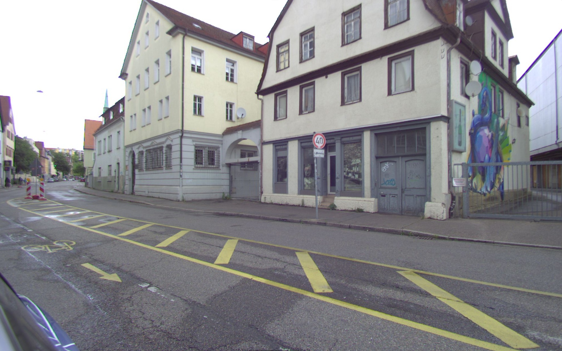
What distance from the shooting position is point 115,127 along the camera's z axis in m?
30.5

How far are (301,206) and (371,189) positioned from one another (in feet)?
13.0

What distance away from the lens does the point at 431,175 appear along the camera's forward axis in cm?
1075

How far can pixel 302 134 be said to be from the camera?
15331mm

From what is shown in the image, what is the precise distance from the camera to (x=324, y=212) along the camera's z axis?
1286 cm

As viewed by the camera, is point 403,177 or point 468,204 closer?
point 468,204

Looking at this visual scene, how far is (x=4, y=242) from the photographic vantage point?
6971mm

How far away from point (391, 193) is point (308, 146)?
492cm

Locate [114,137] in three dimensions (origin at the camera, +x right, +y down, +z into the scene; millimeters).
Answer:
(-17192, -3771, 30855)

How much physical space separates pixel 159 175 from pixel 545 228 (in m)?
20.9

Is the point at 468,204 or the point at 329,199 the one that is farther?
the point at 329,199

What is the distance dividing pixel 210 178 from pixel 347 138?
1069 cm

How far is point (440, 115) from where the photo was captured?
10.5 m

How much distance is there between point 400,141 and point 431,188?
4266mm

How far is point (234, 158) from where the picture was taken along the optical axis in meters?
21.9

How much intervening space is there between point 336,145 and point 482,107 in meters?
6.98

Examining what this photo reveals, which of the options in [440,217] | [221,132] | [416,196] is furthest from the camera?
[221,132]

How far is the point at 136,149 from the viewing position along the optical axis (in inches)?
994

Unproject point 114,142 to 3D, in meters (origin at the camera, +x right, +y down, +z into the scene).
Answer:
(-16.89, -3.29, 30.47)

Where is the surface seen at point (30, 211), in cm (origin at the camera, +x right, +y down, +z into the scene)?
(-1151, 170, 1366)

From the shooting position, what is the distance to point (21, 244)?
6.64 m

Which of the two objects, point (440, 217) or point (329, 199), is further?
point (329, 199)

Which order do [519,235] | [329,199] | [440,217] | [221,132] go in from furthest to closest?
[221,132] > [329,199] > [440,217] > [519,235]
